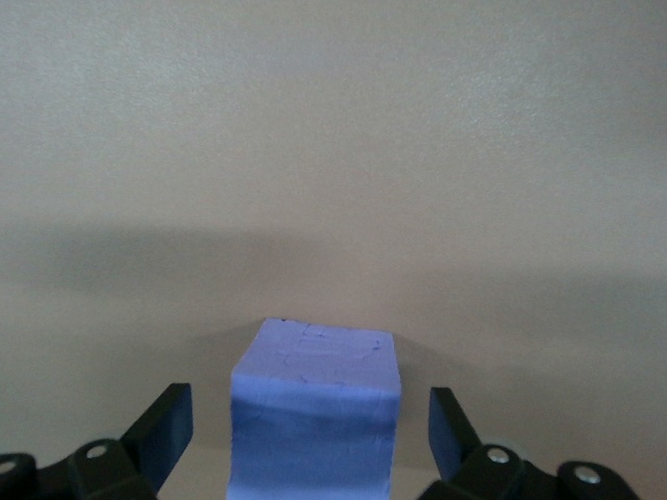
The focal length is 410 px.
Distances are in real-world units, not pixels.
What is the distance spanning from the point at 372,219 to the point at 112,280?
13.1cm

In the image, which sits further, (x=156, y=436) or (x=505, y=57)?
(x=505, y=57)

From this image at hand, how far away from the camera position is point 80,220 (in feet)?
0.631

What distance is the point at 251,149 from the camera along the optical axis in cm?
18.2

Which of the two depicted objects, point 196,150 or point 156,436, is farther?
point 196,150

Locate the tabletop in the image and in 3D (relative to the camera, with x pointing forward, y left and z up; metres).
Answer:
[334,156], at (0.181, 0.001, 0.044)

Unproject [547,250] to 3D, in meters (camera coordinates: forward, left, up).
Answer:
(0.185, -0.097, 0.002)

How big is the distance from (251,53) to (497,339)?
173 millimetres

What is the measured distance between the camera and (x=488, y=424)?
203 mm

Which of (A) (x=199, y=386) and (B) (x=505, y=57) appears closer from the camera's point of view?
(B) (x=505, y=57)

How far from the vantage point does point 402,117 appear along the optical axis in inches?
6.94

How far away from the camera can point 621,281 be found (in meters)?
0.186

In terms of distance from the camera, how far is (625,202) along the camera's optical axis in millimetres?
179

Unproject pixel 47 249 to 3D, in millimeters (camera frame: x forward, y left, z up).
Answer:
(196, 142, 2)

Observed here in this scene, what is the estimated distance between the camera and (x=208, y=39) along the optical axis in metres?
0.174

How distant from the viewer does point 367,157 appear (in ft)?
0.591

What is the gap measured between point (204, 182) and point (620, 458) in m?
0.247

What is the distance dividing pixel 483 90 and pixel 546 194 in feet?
0.178
